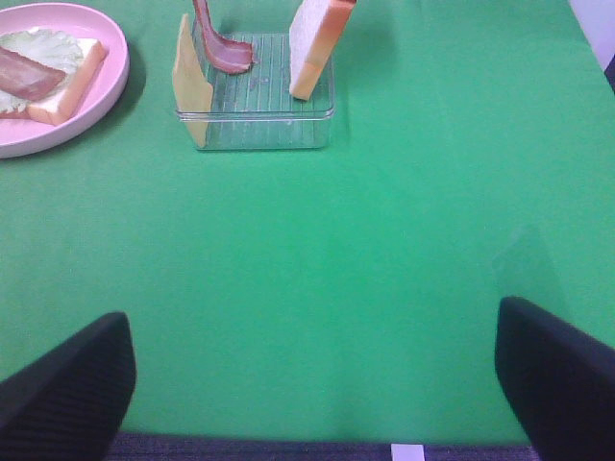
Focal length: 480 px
If this photo were flipped horizontally, which side would the bacon strip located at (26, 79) be on, left or right?
right
Of the two upright gridlines in a rule-of-thirds overlay, which one, right or left, is more distant from the bacon strip?
right
A person stands in front of the camera, facing it. Which of their hands, right or left, is farther from the pink plate located at (22, 136)?
left
